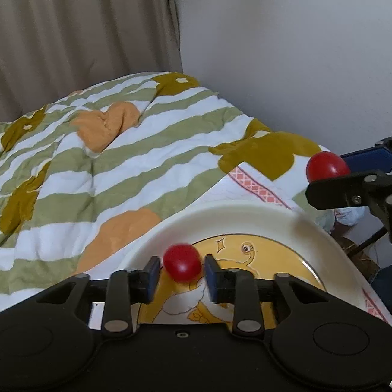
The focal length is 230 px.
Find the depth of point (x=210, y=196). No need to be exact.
About 26cm
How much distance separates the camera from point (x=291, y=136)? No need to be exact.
About 44cm
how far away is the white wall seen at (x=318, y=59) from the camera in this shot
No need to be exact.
About 49cm
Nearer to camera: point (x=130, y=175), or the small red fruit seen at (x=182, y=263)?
The small red fruit seen at (x=182, y=263)
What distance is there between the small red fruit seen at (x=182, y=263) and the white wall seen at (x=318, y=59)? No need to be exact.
About 67cm
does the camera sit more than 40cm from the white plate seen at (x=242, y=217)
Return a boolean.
False
